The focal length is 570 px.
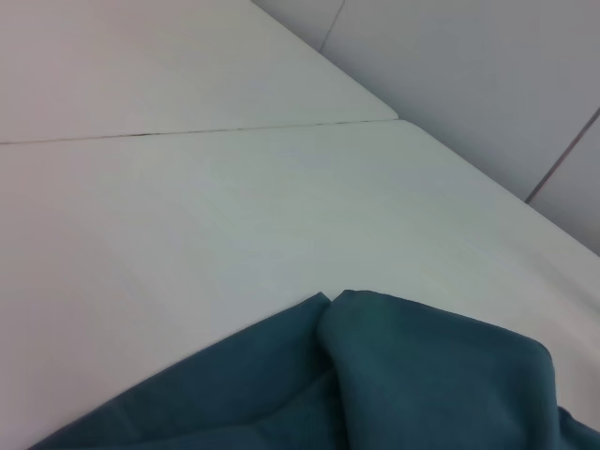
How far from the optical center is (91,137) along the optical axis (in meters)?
0.40

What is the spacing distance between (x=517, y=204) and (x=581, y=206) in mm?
88

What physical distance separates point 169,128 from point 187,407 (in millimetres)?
267

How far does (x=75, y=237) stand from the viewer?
0.32 meters

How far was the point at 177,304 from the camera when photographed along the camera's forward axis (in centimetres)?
30.9

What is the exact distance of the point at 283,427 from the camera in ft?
0.88

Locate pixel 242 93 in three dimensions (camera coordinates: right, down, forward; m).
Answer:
(-0.054, -0.142, 0.598)

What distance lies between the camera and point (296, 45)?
846 millimetres

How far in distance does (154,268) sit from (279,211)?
138 mm

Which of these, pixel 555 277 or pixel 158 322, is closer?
pixel 158 322

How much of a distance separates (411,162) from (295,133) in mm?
159

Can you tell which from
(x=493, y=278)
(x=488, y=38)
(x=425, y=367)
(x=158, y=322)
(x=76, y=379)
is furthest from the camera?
(x=488, y=38)

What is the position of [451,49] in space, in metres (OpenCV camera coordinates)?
(0.212, -0.244, 0.777)

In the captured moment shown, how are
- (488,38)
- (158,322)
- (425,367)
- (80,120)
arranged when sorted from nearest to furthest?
1. (158,322)
2. (425,367)
3. (80,120)
4. (488,38)

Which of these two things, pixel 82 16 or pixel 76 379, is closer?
pixel 76 379

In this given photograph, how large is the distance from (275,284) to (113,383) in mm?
132

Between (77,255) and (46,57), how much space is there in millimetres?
239

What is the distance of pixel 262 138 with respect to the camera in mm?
531

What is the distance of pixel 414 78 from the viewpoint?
0.81 metres

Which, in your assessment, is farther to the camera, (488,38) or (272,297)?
(488,38)

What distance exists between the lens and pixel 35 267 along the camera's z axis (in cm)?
28.6

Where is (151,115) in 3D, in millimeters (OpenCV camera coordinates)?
(-117, -93, 468)

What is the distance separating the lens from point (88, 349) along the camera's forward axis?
10.30 inches
